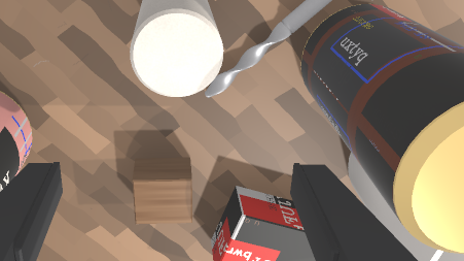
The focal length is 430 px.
1. What offset, measured in the gripper's frame, separates the fingertips from the drill bit, in cm? No need to be exact.
right by 6cm; up by 1cm; forward by 13cm
2. From the jaws, how far left or right is the box @ [265, 245], in cm? No need to be exact.
right by 6cm
3. tool tip to the can @ [449, 131], distance please
In cm, please. No need to be exact.
~9cm
